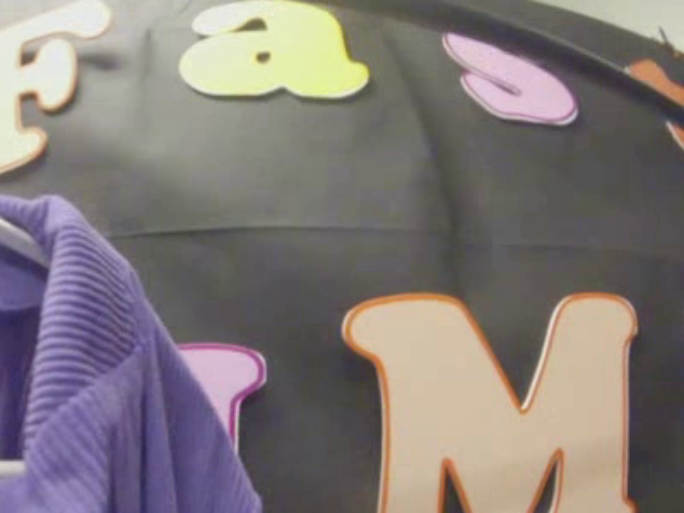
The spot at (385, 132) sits 64.5 cm from the camera.
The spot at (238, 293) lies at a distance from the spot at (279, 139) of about 22.1 cm.
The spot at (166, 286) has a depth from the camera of 49.7 cm.
